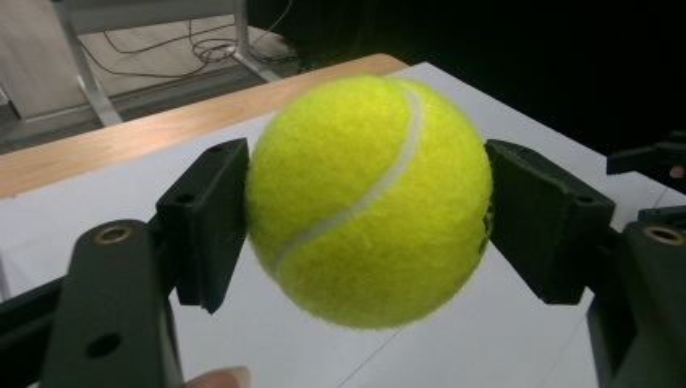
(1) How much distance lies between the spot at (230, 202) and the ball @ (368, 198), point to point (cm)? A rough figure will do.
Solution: 4cm.
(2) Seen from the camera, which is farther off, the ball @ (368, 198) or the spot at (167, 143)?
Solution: The spot at (167, 143).
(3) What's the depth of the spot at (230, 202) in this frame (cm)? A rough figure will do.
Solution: 9cm.
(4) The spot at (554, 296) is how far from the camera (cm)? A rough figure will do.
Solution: 8cm.
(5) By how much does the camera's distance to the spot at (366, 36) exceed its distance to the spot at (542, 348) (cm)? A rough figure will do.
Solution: 125cm.
